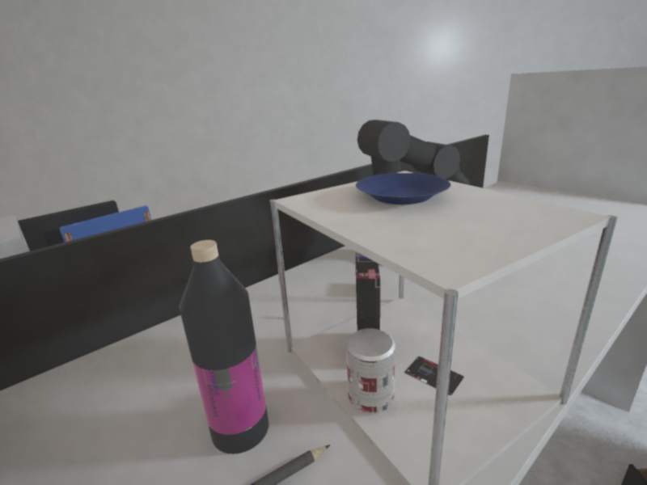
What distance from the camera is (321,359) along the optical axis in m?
0.693

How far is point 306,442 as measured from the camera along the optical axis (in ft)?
1.792

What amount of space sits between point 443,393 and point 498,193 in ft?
1.137

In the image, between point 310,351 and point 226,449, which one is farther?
point 310,351

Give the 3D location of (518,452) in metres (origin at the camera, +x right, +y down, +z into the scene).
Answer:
(0.270, 0.290, 0.514)

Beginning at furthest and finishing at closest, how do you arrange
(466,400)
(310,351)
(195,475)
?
(310,351) > (466,400) > (195,475)

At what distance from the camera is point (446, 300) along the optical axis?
1.065 ft

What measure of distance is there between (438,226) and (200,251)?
293 millimetres

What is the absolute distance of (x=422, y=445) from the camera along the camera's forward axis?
51.9cm

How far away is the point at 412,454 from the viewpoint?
508 millimetres

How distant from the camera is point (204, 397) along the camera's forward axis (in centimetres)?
50.6

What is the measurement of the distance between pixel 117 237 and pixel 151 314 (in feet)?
0.704

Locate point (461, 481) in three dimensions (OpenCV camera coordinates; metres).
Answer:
(0.175, 0.303, 0.471)

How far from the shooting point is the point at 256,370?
517 millimetres

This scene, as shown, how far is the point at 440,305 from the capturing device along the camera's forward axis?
0.852m

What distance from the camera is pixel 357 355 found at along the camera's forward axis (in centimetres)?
53.7

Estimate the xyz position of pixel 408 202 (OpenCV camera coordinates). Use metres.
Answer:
(0.124, -0.059, 0.547)

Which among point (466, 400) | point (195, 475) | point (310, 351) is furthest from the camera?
point (310, 351)

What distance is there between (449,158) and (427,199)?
0.559 m

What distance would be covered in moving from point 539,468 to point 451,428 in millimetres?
1266

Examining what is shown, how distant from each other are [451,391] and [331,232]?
347 mm

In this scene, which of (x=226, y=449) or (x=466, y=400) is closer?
(x=226, y=449)
